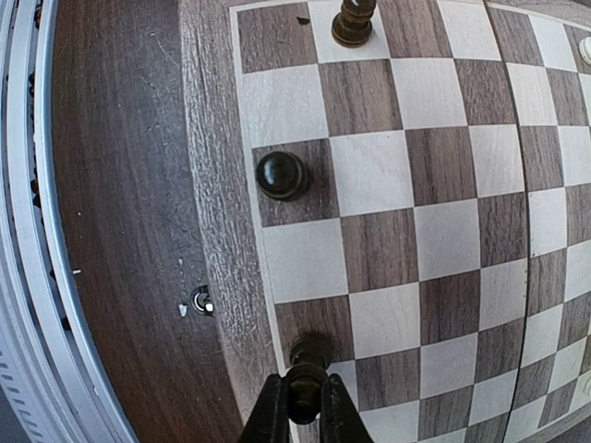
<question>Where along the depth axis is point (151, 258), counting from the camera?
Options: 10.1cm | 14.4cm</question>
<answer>14.4cm</answer>
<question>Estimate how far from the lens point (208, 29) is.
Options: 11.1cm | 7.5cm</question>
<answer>11.1cm</answer>
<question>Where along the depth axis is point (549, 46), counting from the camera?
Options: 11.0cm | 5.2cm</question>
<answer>11.0cm</answer>
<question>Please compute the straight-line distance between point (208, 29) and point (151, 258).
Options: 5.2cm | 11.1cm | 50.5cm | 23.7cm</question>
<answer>11.1cm</answer>
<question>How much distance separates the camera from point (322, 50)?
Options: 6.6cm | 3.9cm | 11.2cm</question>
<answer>11.2cm</answer>
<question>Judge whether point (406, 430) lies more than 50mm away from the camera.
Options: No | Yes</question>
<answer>Yes</answer>
